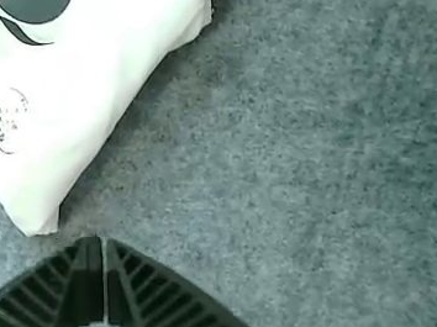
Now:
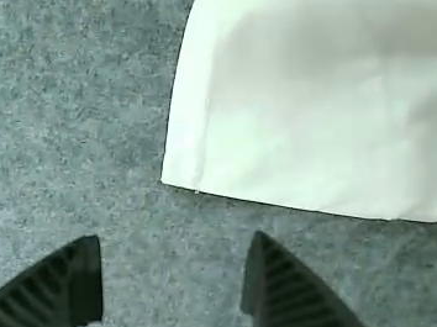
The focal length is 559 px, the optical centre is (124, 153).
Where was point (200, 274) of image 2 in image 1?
[281, 199]
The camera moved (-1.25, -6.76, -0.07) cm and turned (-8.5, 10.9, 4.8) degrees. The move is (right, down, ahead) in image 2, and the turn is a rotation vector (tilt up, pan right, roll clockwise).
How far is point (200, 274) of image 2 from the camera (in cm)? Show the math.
Match in image 1: (281, 199)
Lens distortion: small
With the camera's turn undone = (281, 199) rotated by (8.5, -10.9, -4.8) degrees = (171, 107)
Parallax in y = 107 - 274 = -167 px
Pixels from centre = 107 - 153 = -46 px
Depth = (focal length * move down - pixels from centre * move ahead) / parallax = (559 * (-6.76) - (-46) * (-0.07)) / (-167) = (-3778.84 - 3.22) / (-167) = -3782.06 / (-167) = 22.6 cm
